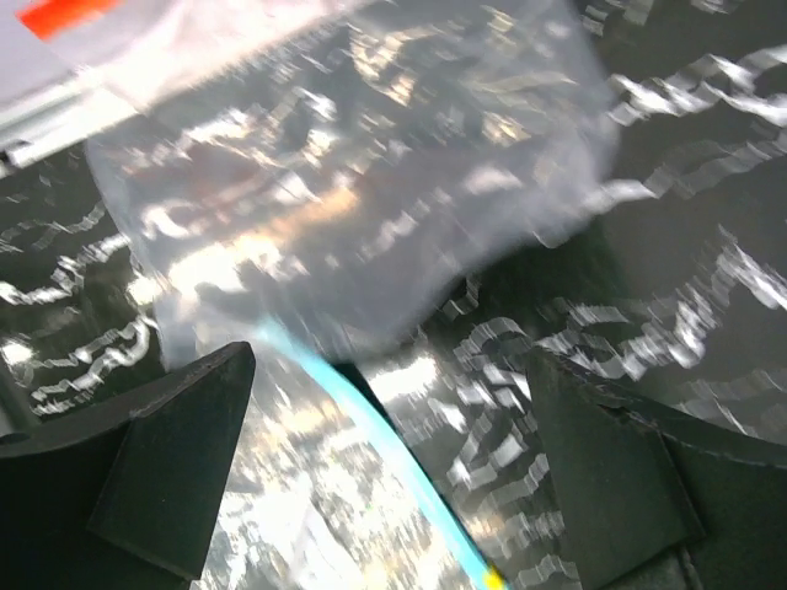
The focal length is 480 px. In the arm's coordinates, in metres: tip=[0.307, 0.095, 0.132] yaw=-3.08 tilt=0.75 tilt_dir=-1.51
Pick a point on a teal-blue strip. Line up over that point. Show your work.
Teal-blue strip: at (348, 398)
Spot straight below the gripper: (391, 308)
Gap right in the image ≈ -0.024 m
Gap up in the image ≈ -0.053 m
Image right, in the arm's axes = (cos(yaw), sin(yaw)) = (cos(-3.08), sin(-3.08)) = (-0.998, -0.062)
Image up, in the arm's axes = (-sin(yaw), cos(yaw)) = (0.062, -0.998)
Move = gap right × image right + gap up × image up = -0.024 × (-0.998, -0.062) + (-0.053) × (0.062, -0.998) = (0.021, 0.054) m
Target = tip + move = (0.307, 0.095) + (0.021, 0.054) = (0.328, 0.149) m
Length of the move = √(0.021² + 0.054²) = 0.058 m
Already lined up (within 0.02 m)? 0.058 ≥ 0.02, so no
